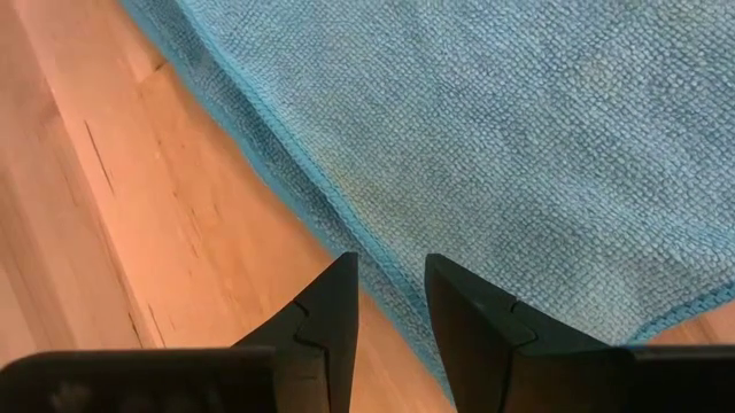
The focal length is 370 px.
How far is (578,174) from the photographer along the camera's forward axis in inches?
4.07

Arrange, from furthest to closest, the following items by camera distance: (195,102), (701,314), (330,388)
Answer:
(195,102)
(701,314)
(330,388)

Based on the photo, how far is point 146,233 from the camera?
0.523 ft

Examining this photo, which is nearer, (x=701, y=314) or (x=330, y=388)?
(x=330, y=388)

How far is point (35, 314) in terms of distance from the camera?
0.182 metres

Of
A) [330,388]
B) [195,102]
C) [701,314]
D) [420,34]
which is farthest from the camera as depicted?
[195,102]

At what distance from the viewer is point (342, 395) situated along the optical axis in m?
0.077

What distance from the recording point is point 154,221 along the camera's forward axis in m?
0.158

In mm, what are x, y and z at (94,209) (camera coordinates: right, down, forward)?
(-123, 2, 168)

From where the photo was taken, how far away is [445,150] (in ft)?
0.386

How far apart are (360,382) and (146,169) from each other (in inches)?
4.86

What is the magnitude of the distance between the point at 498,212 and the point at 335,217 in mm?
54

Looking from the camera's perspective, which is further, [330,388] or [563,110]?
[563,110]

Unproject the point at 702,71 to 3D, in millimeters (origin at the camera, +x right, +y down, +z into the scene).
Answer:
(87, -34, 96)

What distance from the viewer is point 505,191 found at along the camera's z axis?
0.362 feet

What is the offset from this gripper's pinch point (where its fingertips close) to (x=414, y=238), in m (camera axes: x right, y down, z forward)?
(0.005, -0.008, 0.013)

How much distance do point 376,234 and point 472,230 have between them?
0.103 ft

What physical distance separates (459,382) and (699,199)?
7.7 centimetres

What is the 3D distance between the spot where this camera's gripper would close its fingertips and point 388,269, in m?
0.015

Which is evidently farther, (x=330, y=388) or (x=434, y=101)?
(x=434, y=101)

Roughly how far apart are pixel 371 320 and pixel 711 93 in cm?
11.7

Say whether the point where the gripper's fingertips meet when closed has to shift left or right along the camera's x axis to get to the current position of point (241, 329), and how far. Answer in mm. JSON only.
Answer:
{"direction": "left", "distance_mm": 60}

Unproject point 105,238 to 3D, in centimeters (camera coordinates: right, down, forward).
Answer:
(-11.8, 1.5, 16.7)

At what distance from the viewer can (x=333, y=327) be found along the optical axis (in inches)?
2.56

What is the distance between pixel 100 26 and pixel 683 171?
22.1cm

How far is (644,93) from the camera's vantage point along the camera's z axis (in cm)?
9.9

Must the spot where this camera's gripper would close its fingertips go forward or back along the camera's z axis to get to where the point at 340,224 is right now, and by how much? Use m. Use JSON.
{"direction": "forward", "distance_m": 0.022}
